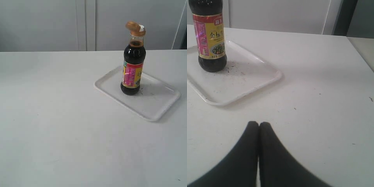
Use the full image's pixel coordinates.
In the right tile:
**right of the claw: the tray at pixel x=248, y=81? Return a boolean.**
false

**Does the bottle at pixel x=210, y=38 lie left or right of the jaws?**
Left, judging by the image.

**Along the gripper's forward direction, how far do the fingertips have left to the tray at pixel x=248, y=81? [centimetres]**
Roughly 30 centimetres ahead of the tips.

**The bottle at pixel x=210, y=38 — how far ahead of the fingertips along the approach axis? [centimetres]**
Roughly 31 centimetres ahead of the tips.

